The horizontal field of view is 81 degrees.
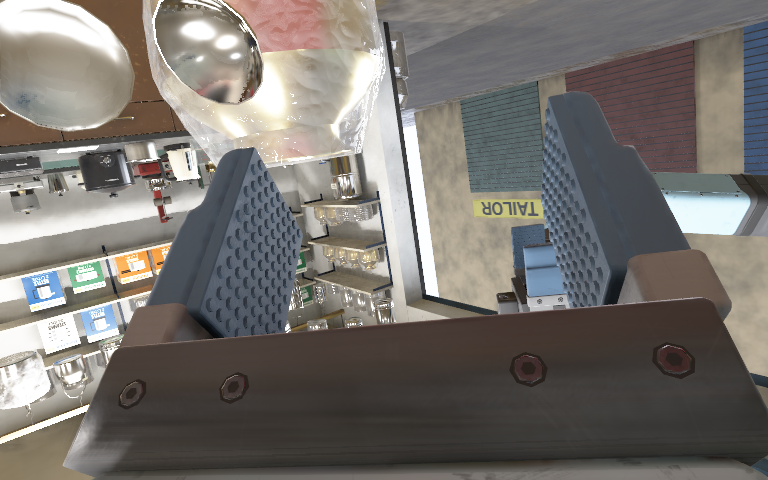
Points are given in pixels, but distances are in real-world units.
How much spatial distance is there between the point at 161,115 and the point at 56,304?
260.3cm

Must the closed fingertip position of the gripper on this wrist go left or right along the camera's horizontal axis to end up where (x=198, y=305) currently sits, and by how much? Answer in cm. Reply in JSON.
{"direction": "left", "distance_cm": 4.3}

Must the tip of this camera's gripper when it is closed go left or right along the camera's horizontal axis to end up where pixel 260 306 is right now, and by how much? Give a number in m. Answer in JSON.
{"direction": "left", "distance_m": 0.038}

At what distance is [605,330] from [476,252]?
43.387ft

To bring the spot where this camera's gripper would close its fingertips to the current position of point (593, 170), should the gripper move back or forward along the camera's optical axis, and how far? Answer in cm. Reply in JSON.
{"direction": "back", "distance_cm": 4.0}

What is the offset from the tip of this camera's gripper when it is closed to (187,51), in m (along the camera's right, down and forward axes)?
(-0.135, -0.105, 0.165)

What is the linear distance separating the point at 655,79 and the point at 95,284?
9.275 m

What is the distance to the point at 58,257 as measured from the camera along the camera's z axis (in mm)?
4035

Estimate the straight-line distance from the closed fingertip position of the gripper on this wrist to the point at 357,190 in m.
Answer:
3.956

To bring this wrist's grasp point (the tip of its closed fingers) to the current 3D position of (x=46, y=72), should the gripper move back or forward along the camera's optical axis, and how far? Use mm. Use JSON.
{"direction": "forward", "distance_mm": 144}

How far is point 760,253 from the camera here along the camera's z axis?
7.656 metres

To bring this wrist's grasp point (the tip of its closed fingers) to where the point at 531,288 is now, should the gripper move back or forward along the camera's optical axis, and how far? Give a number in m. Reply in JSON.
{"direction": "forward", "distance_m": 0.321}

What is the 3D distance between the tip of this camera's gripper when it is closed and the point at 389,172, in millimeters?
3800

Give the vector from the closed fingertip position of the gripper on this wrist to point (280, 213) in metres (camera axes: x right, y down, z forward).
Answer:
(-0.037, 0.011, 0.003)

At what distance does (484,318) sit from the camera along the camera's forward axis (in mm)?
67

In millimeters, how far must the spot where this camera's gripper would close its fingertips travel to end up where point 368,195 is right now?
4062

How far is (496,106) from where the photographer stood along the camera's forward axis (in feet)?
36.827

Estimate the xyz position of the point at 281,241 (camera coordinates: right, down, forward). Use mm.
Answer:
(-30, 0, 131)

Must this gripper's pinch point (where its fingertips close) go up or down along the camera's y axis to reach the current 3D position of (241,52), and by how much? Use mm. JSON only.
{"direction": "up", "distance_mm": 104}

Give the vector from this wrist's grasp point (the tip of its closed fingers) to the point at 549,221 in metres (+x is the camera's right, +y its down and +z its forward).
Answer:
(0.040, 0.013, -0.005)
